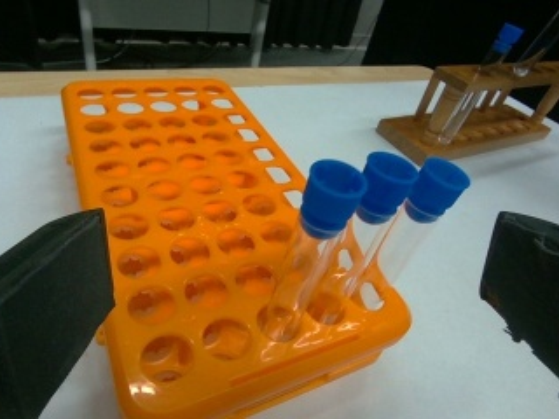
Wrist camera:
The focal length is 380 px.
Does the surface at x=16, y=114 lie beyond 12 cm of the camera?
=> yes
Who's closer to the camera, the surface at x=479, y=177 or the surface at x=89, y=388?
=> the surface at x=89, y=388
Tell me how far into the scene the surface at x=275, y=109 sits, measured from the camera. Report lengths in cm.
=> about 40.1 cm
